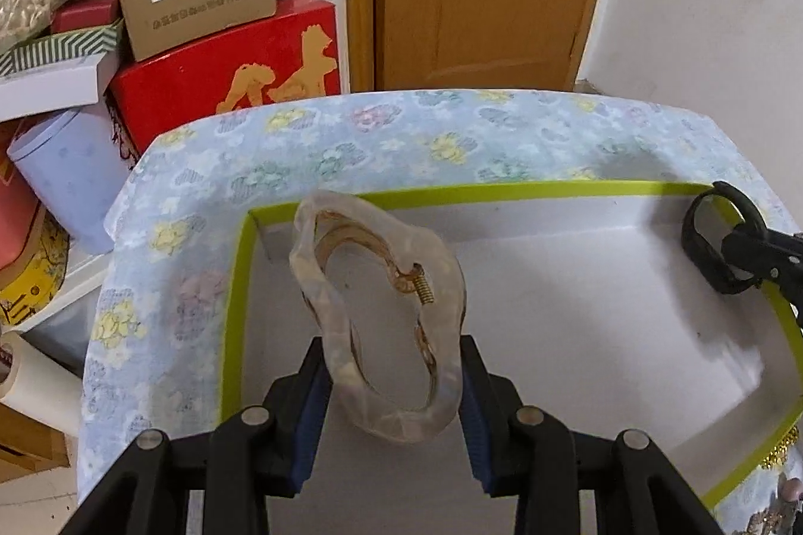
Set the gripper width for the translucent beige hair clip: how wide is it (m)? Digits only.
0.044

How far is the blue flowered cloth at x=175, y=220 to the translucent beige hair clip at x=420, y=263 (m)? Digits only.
0.150

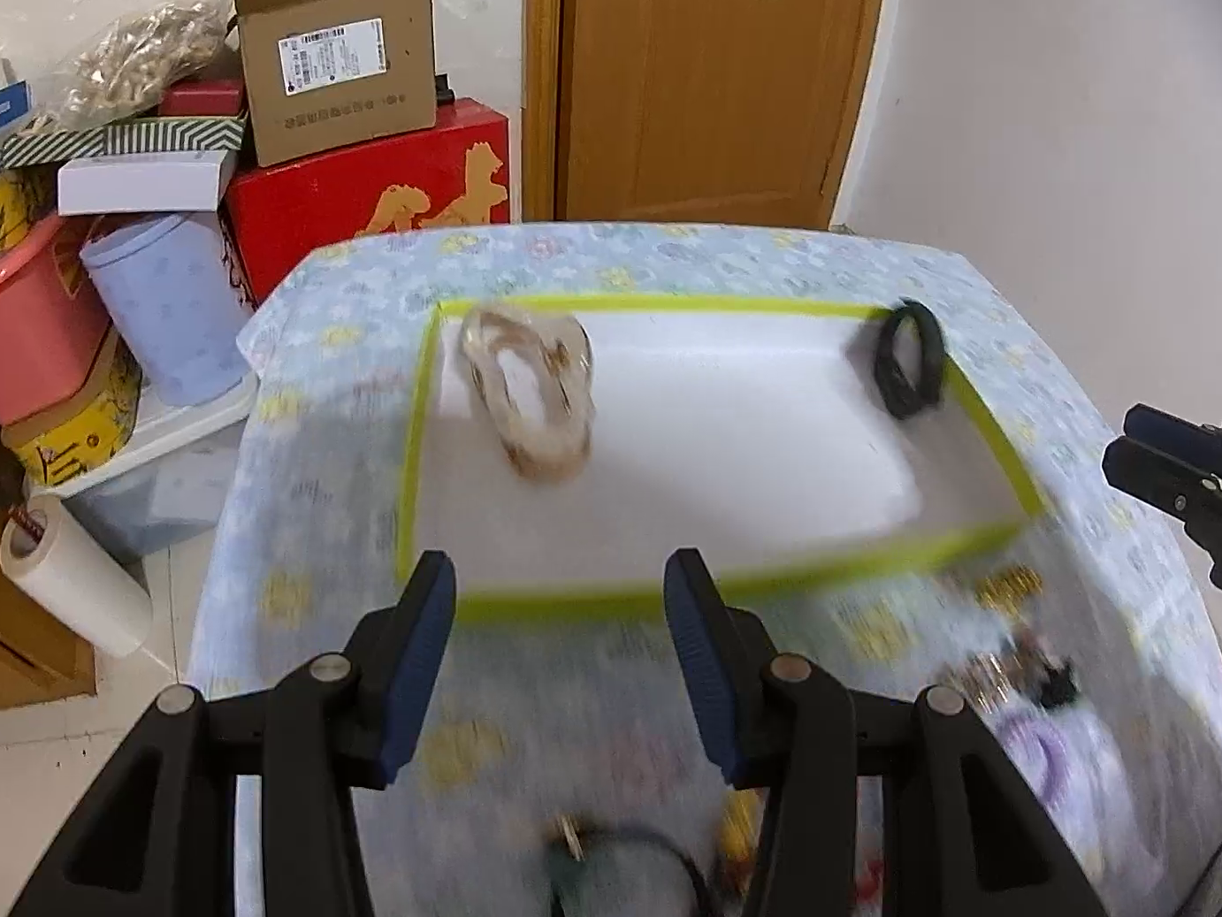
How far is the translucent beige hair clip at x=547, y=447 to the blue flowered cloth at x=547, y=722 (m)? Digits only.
0.097

